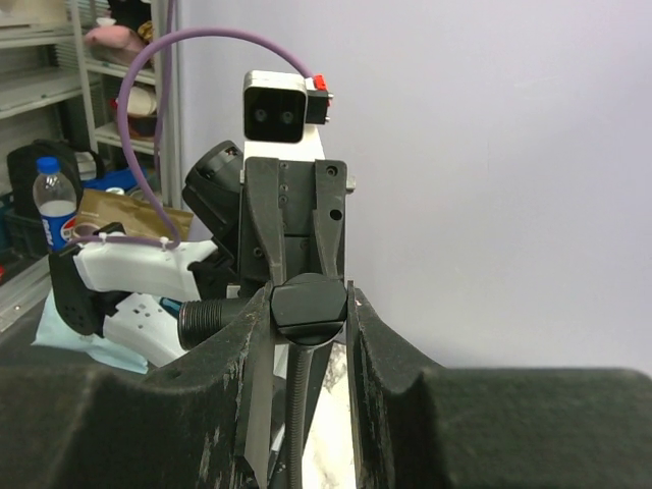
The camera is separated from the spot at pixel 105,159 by 241 centimeters.
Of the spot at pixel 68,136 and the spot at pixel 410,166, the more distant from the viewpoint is the spot at pixel 68,136.
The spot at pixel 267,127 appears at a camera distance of 28 centimeters.
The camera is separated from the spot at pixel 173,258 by 42 centimeters.
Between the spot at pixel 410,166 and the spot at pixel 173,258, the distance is 37 centimeters.
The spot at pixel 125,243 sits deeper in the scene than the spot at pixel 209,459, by 39 centimeters.
